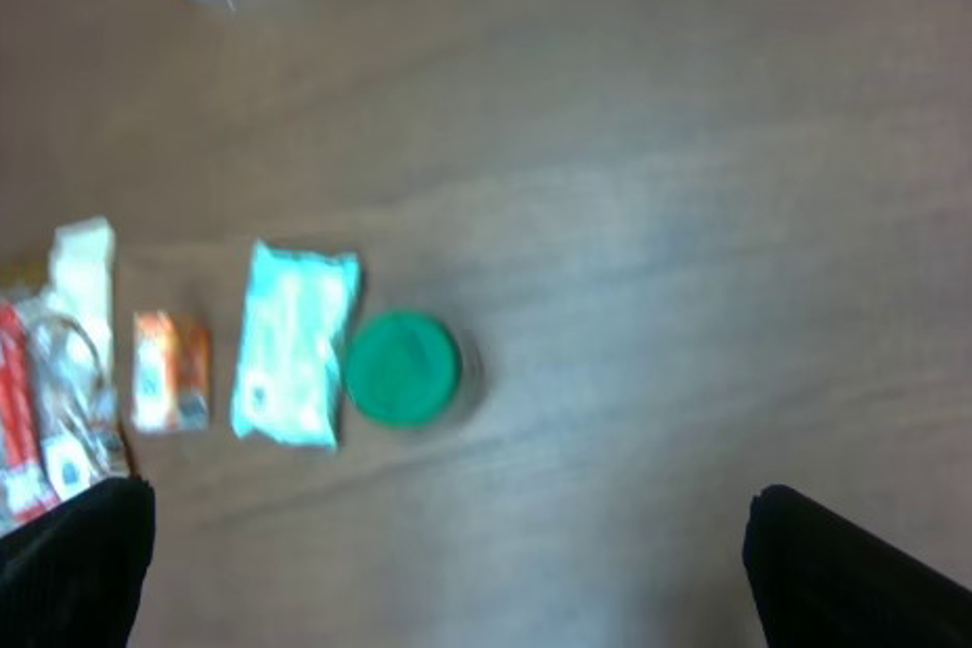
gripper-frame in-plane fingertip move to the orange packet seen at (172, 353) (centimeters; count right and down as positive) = -18.9, 16.9
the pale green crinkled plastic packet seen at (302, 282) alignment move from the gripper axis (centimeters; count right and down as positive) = -10.4, 12.9
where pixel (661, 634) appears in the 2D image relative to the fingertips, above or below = below
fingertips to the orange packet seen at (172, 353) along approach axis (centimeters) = 31.5
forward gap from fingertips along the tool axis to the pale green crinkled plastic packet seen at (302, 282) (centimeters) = 34.1
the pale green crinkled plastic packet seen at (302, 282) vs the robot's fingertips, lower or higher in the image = higher
